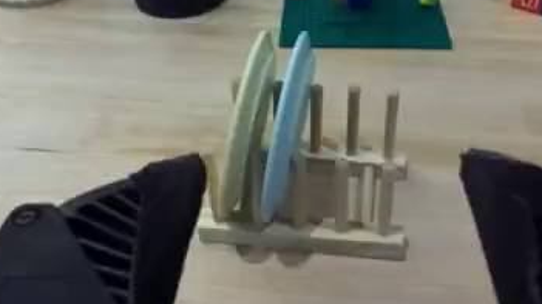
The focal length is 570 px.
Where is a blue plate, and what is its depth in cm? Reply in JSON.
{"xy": [300, 73], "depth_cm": 30.2}
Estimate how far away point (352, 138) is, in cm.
37.6
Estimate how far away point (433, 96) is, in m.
0.469
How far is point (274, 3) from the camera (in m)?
0.580
